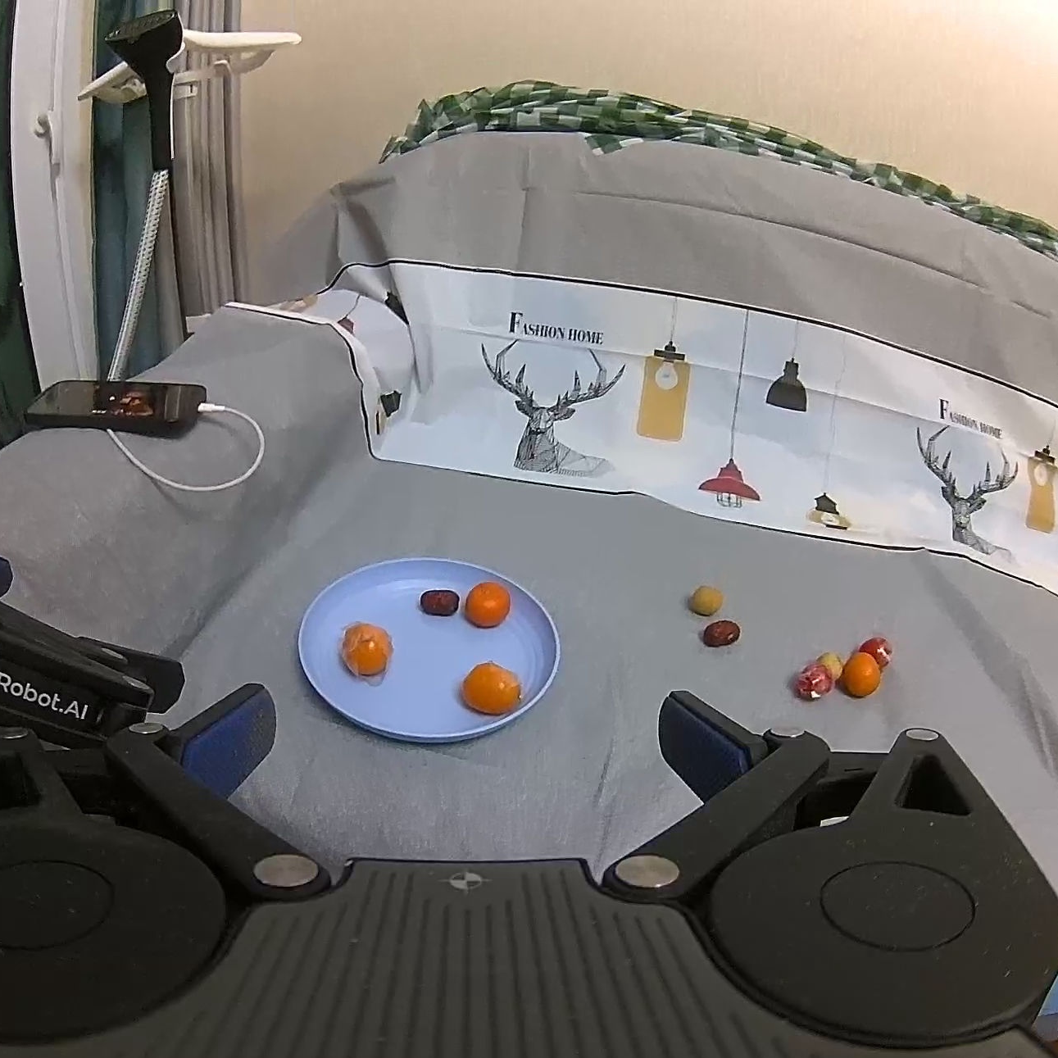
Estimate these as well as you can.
Q1. If the camera were pointing due north, would the black smartphone be west or east of the orange at x=489, y=689?
(a) east
(b) west
A1. b

Q2. To crop the orange at x=489, y=689 out of the photo while keeping the black smartphone, which edge should you trim from: top or bottom?
(a) top
(b) bottom
A2. b

Q3. To slide the orange at x=489, y=689 toward the black smartphone, which way do I push it, right or left, from the camera's view?
(a) left
(b) right
A3. a

